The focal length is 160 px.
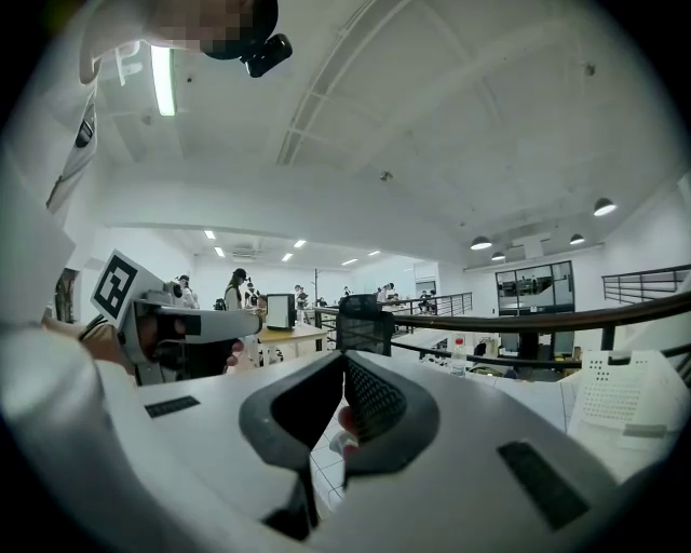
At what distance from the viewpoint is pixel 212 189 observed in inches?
71.49

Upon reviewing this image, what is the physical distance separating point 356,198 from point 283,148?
162.6 centimetres

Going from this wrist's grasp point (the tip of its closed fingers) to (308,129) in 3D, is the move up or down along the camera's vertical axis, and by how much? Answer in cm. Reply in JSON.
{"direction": "up", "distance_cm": 197.8}

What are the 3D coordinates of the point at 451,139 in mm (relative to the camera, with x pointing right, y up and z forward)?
(1711, 2127, 1920)

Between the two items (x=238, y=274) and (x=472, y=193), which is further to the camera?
(x=472, y=193)

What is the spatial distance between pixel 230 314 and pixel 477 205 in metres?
5.109

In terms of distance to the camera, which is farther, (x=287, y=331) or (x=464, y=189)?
(x=464, y=189)

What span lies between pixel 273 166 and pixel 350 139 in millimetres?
1336

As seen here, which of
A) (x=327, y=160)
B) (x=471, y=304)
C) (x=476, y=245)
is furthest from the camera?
(x=471, y=304)

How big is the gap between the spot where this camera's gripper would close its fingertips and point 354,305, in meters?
1.154

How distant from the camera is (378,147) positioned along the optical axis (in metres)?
2.283

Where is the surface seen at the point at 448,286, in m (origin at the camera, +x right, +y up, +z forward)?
(3.787, -0.603, 5.417)

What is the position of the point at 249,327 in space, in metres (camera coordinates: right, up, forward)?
(-0.101, -0.060, 0.150)

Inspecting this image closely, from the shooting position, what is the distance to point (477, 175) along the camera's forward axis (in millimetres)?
2496

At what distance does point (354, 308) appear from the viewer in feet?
4.044

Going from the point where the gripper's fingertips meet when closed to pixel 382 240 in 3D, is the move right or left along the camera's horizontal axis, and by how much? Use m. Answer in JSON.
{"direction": "right", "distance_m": 0.797}

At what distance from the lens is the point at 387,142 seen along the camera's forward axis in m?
2.158

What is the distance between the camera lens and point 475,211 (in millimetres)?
3593

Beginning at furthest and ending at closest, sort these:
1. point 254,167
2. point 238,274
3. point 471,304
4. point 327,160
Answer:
point 471,304 > point 327,160 > point 254,167 > point 238,274

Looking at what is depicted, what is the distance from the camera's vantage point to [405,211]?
12.330 ft

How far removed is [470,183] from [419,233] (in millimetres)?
1769

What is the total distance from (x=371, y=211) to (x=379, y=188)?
61.5cm

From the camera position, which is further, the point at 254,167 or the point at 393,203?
the point at 393,203

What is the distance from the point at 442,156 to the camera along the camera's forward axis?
228.3 cm

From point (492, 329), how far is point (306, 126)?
2814 mm

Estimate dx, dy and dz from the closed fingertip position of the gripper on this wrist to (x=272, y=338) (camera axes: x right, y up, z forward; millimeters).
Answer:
(-760, -654, 1414)

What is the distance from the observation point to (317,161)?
2.566 m
